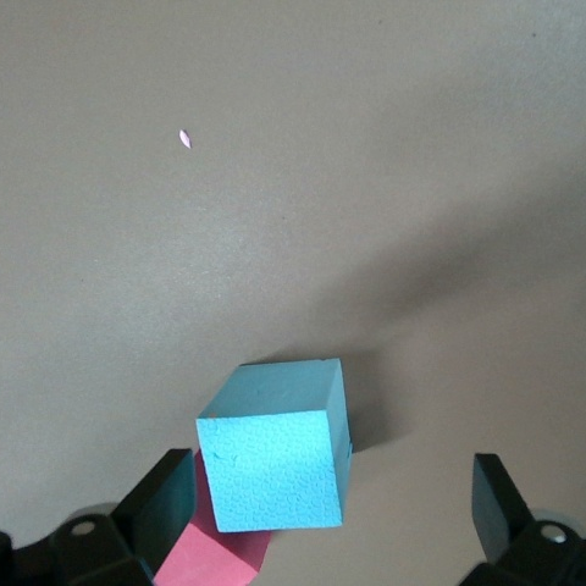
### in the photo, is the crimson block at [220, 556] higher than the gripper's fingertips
no

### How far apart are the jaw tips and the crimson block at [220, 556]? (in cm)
10.7

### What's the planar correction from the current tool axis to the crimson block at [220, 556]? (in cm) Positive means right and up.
[-5.9, -6.8]

